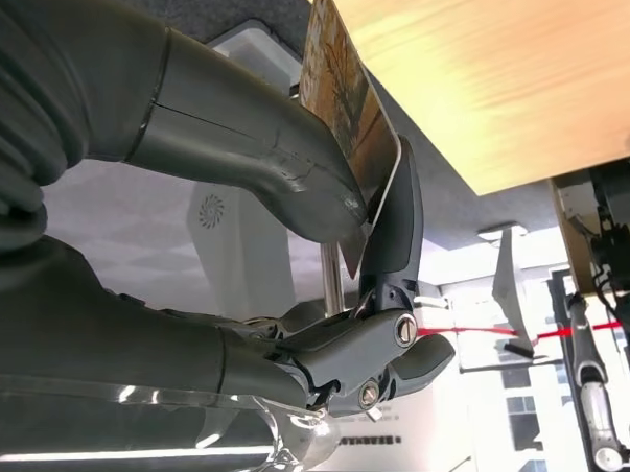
1. What is the distance between the camera and the wooden table at (562, 78), in cm? Just the number.
34.3
2. What is the distance between the camera and pixel (520, 336), in cm? Just the number.
315.2
3. What is the distance between the camera and pixel (591, 138), in cm? Just the number.
44.3
4. What is the distance between the camera and pixel (381, 442), in cm? Just the number.
303.3
5. What is the distance between the camera and pixel (602, 45), in cm? Just the number.
30.9
